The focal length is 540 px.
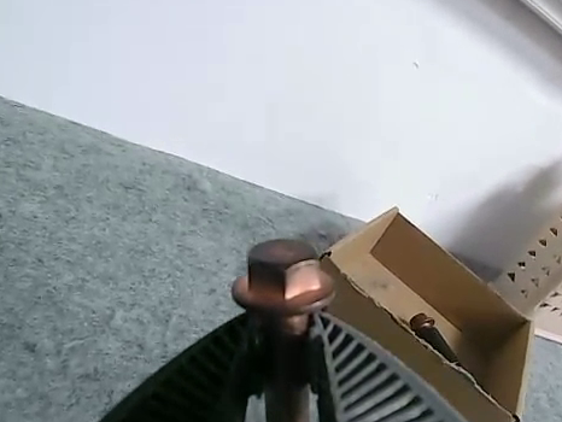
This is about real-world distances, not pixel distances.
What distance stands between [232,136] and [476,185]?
262 millimetres

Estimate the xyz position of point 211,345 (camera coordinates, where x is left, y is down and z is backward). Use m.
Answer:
(0.015, 0.030, -0.119)

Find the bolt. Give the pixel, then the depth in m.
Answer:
(282, 298), 0.120 m

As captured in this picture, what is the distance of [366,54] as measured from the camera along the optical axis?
17.05 inches

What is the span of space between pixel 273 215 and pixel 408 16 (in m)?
0.186

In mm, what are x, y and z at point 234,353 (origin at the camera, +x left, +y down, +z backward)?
(10, 31, -116)

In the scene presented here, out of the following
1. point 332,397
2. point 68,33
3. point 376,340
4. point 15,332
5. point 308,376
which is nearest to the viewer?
point 332,397

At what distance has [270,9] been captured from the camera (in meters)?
0.393

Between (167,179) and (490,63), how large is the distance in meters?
0.288

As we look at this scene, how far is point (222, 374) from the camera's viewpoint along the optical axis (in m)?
0.109

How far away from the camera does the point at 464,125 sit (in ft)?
1.641

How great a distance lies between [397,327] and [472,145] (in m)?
0.260

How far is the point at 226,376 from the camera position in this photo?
0.108m

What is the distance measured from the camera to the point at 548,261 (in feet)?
1.712

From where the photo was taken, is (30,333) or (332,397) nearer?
(332,397)

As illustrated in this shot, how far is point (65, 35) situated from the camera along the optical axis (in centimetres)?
37.1

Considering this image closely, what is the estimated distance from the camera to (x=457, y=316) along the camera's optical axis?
0.459 metres

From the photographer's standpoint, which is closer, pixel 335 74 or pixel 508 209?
pixel 335 74
